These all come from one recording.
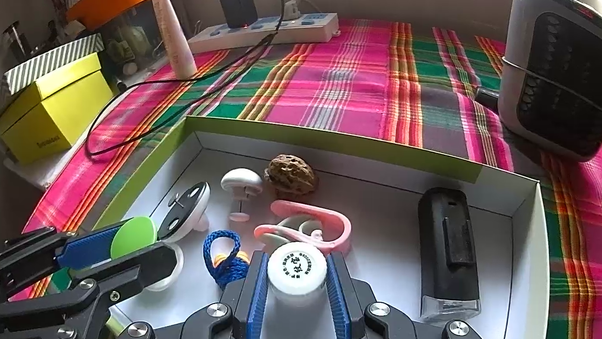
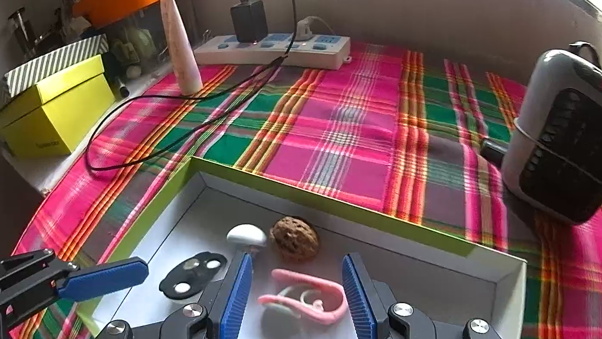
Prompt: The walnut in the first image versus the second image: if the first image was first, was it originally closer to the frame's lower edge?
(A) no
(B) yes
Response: (A) no

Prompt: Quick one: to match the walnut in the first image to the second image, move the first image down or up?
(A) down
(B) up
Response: (A) down

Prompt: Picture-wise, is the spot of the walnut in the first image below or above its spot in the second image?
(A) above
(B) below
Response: (A) above

